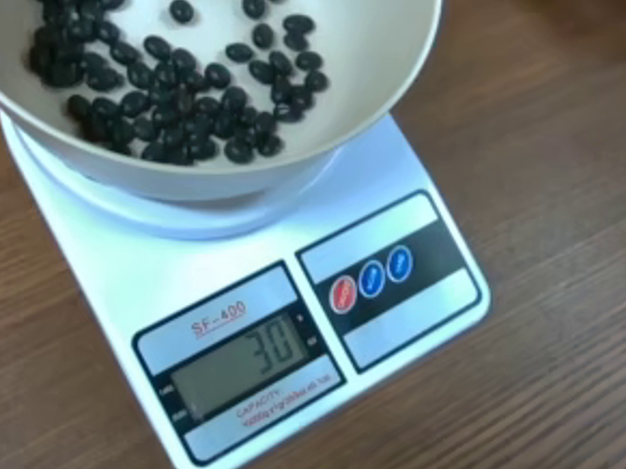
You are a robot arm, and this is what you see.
### Farther one, the point at (560, 411) or the point at (538, 22)?
the point at (538, 22)

### Is the distance from the camera to the point at (549, 87) smaller than the distance from the camera to the point at (513, 442)? Reply YES or NO.
NO

### Identify the one closer to the camera: the point at (601, 276) or the point at (233, 276).
the point at (233, 276)

### What's the range from the camera to the point at (532, 196), in cm?
34.6 centimetres

### Tell me the distance between the point at (601, 276) and the point at (538, 22). I need it in cm.
14.3 centimetres

### How far apart are the point at (532, 196) and the point at (233, 276) in real space, point to point, in cm?
16.1 centimetres

